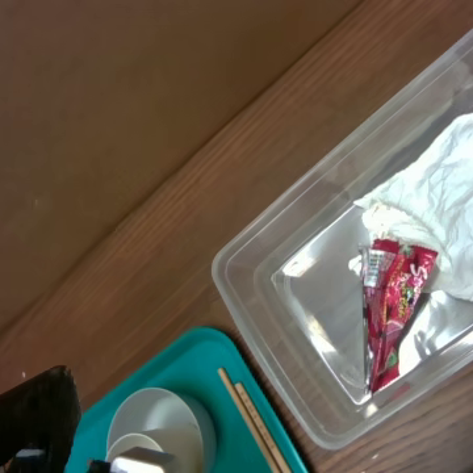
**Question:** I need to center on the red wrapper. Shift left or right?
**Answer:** right

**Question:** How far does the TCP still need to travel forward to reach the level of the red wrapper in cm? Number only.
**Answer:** 25.0

